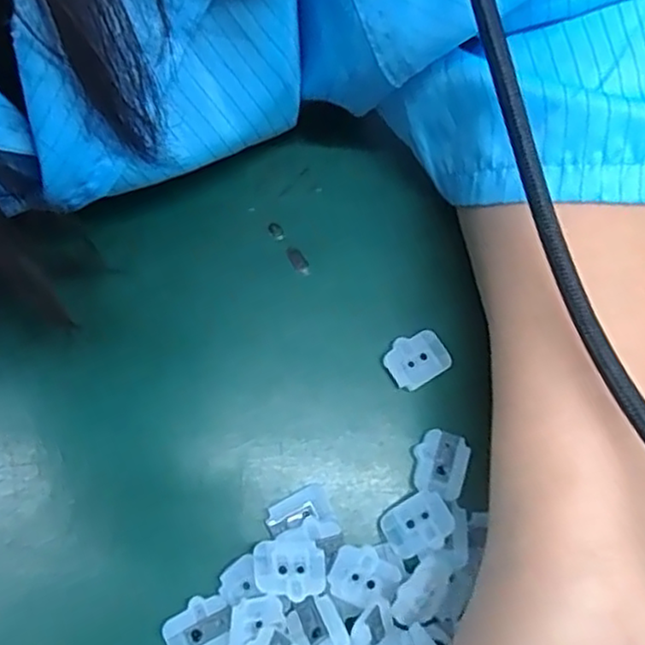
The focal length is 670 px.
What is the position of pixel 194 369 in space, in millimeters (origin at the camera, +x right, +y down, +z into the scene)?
(-45, 16, 230)

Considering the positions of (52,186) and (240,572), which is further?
(240,572)

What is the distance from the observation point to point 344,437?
232 millimetres

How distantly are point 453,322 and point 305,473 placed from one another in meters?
0.074

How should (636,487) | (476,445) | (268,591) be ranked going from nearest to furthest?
(636,487) → (268,591) → (476,445)

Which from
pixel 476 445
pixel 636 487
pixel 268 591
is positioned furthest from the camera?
pixel 476 445

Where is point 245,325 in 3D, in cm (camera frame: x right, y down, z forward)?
(-2.8, 0.1, 23.7)

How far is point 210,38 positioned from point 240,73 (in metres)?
0.014

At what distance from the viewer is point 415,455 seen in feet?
0.754

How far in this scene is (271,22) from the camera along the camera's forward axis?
0.195 metres

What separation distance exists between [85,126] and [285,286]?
0.093 meters

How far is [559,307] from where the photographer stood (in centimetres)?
19.1

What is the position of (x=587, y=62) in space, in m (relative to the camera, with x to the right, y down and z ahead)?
(0.078, -0.077, 0.204)

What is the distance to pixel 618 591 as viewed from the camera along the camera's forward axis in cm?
16.3

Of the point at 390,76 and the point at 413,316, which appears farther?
the point at 413,316

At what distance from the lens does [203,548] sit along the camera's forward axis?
0.707ft

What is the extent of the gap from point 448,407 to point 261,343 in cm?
6.8

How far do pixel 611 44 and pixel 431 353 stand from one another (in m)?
0.109

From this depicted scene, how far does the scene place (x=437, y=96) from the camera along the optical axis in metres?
0.217

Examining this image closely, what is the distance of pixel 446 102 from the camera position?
0.216m

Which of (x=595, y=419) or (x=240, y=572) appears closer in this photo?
(x=595, y=419)

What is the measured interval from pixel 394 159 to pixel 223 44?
0.274 feet

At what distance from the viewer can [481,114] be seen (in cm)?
20.8
